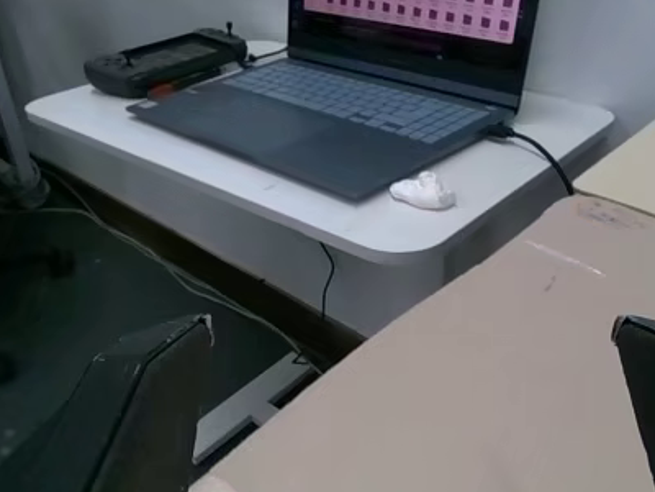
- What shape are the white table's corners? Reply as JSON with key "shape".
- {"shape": "rounded"}
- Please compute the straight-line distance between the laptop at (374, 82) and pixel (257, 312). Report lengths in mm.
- 662 mm
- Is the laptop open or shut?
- Open, screen on
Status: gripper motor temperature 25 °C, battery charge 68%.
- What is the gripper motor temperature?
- The gripper motor temperature is 25 °C.
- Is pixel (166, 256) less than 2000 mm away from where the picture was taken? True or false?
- true
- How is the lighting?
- The lighting is rather dim, with the floor area at the left in deep shadow.
